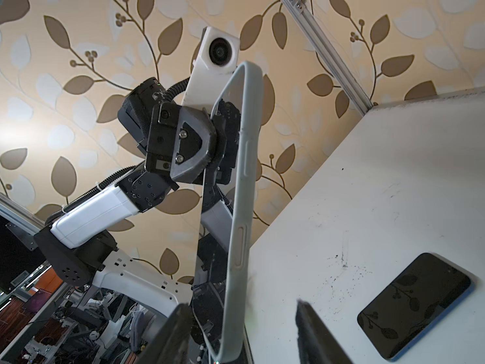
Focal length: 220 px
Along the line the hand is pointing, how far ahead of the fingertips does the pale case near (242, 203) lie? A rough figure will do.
approx. 3 centimeters
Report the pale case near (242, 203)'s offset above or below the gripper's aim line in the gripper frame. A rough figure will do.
up by 4 centimeters
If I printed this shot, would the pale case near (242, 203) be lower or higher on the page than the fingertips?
higher
